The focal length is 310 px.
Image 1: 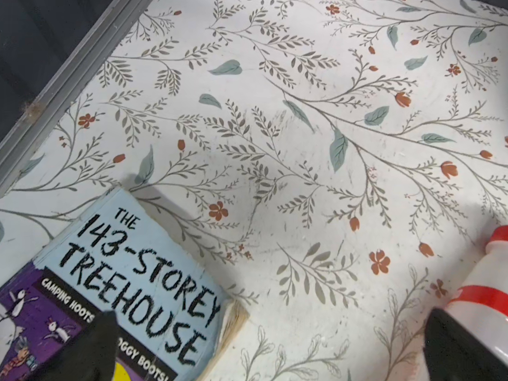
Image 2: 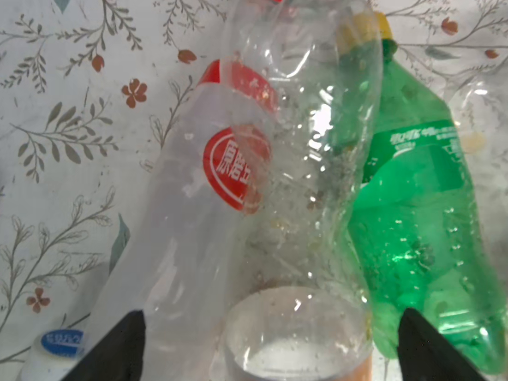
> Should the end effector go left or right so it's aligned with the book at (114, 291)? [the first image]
left
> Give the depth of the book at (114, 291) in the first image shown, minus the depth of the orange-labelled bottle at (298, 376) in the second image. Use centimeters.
8.6cm
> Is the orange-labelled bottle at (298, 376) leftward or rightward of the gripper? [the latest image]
right
